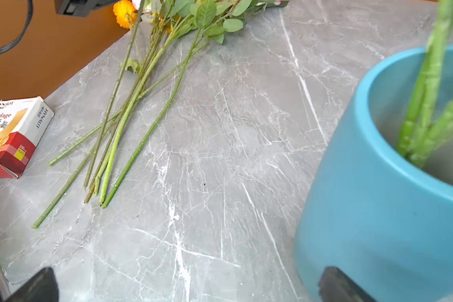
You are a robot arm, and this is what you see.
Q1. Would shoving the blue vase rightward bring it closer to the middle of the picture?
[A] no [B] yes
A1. A

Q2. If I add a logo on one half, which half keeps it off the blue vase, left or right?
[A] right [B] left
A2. B

